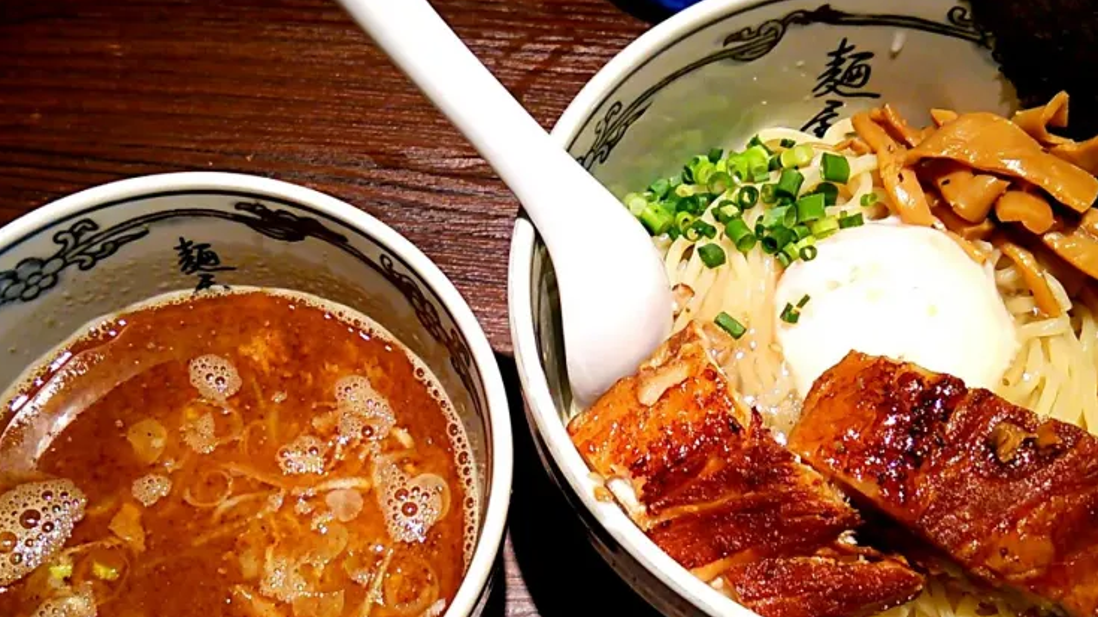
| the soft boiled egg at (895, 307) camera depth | 0.315 m |
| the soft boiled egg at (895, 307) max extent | 0.058 m |
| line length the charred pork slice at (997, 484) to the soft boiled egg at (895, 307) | 0.056 m |
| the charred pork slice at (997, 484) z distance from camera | 0.278 m |
